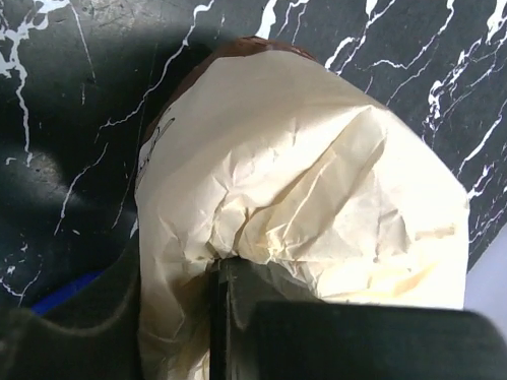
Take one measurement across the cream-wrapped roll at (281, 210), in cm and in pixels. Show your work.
Actual span ≈ 8.0 cm
Opposite edges: (141, 280), (421, 142)
Span in the image = √((421 - 141)² + (280 - 142)²) = 312 px
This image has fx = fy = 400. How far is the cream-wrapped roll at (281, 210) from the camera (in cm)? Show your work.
Distance from the camera = focal length · actual span / span in the image = 400 · 8.0 / 312 = 10.3 cm
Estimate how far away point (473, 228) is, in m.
0.408
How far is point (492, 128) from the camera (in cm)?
34.7
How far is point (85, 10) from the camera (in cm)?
16.7
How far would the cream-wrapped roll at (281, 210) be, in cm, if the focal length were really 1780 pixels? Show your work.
Distance from the camera = focal length · actual span / span in the image = 1780 · 8.0 / 312 = 45.6 cm
